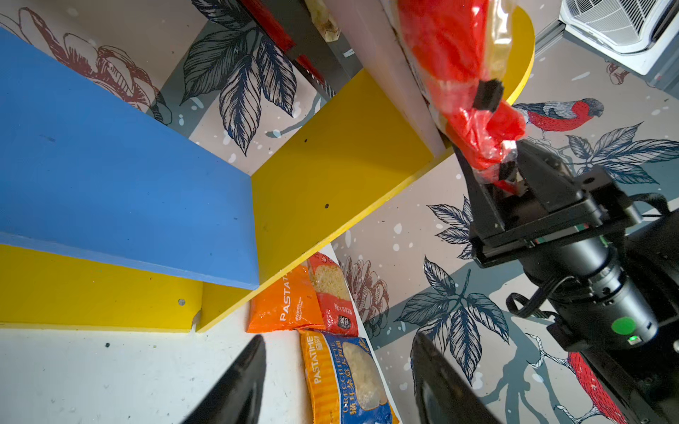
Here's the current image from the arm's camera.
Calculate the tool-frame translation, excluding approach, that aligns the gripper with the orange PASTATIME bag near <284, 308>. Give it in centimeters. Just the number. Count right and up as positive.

[-10.4, -29.6]

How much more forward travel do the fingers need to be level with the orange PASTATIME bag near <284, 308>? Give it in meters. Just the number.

0.282

